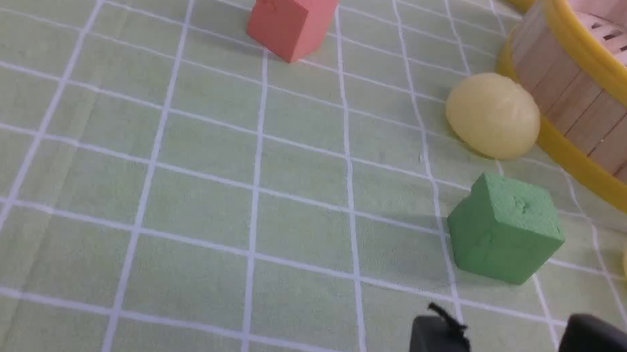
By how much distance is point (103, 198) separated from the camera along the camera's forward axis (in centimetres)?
24.5

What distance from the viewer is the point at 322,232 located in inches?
10.89

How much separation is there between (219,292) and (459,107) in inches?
7.77

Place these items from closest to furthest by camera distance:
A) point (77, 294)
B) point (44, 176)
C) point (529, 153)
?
point (77, 294)
point (44, 176)
point (529, 153)

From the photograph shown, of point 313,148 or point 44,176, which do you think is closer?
point 44,176

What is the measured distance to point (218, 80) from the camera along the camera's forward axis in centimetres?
32.8

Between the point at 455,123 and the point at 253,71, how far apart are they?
0.400 ft

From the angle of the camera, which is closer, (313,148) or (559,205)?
(313,148)

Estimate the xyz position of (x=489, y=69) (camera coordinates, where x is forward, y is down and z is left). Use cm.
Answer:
(44.9, -7.5, -12.4)

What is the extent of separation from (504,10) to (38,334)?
462 millimetres

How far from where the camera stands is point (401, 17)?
456mm

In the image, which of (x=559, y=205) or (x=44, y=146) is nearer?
(x=44, y=146)

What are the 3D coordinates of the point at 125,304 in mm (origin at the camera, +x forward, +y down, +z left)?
(215, 46, 68)

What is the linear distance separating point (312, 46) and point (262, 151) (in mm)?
104

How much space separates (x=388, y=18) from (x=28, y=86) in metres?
0.263

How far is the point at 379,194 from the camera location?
1.014ft

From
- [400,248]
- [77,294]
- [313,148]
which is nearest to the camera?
[77,294]

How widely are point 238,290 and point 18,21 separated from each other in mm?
183

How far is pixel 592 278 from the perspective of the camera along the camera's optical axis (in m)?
0.322

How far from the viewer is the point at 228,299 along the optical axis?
0.233 metres

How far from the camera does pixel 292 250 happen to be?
262 millimetres

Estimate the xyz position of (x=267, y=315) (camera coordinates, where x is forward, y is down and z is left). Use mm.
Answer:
(234, 54, 18)

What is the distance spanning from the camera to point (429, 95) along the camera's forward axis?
394 millimetres
